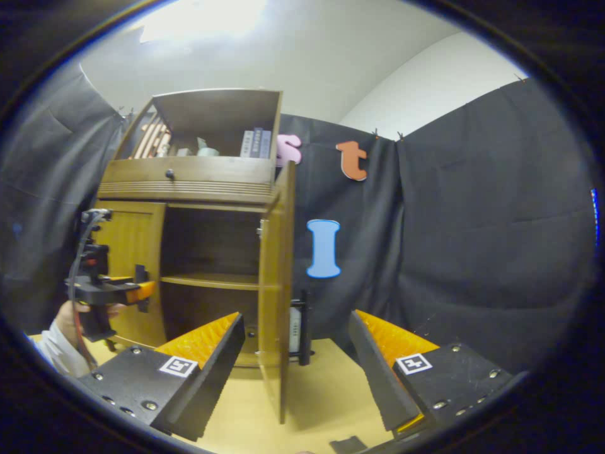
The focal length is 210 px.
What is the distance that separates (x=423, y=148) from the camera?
1.010 m

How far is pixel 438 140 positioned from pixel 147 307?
1569 millimetres

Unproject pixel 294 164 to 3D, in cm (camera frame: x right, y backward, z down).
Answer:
(-1.0, -25.1, -9.3)

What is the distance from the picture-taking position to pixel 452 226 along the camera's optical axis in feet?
2.564

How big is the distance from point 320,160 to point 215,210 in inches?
29.87

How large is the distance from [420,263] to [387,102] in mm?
1679

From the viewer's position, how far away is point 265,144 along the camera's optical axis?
0.784 metres

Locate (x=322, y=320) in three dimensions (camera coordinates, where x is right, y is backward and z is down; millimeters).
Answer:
(104, -914, 534)

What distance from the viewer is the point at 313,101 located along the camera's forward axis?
6.835 feet

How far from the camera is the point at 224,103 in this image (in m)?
0.725

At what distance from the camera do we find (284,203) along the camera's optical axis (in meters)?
0.253

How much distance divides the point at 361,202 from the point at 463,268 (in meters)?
0.682

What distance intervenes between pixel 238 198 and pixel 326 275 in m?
0.653

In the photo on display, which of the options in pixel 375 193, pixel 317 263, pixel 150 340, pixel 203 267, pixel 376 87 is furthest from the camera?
pixel 376 87

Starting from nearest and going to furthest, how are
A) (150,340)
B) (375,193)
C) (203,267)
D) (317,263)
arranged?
(150,340)
(203,267)
(317,263)
(375,193)

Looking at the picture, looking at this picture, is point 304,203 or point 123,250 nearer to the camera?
point 123,250

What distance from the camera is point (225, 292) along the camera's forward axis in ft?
2.681

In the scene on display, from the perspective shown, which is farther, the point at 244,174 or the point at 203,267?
the point at 203,267

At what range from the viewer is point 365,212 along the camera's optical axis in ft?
3.566

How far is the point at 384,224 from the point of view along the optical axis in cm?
106.1

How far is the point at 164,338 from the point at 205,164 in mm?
593

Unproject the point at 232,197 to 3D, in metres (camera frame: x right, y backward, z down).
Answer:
(-0.185, -0.510, -0.091)
